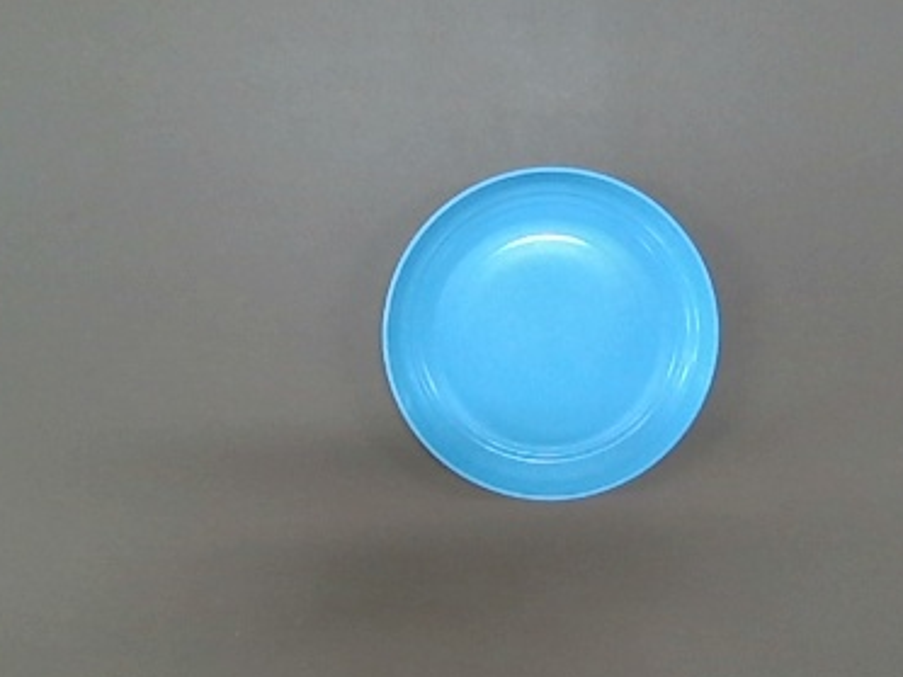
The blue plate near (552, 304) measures 0.195m across.
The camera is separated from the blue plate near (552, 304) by 0.568m.
